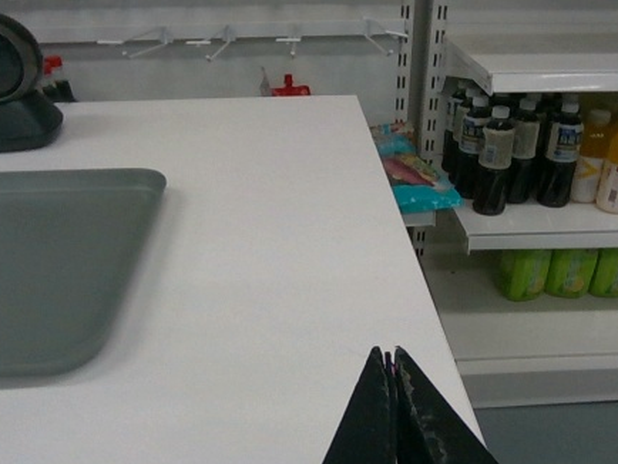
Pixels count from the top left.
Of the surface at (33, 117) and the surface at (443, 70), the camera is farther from the surface at (443, 70).
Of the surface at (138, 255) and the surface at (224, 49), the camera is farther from the surface at (224, 49).
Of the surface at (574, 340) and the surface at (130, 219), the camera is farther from the surface at (574, 340).
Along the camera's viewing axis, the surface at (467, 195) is 118 cm out.
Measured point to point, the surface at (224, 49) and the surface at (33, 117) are 67 cm apart.
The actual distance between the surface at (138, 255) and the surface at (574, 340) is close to 105 cm.
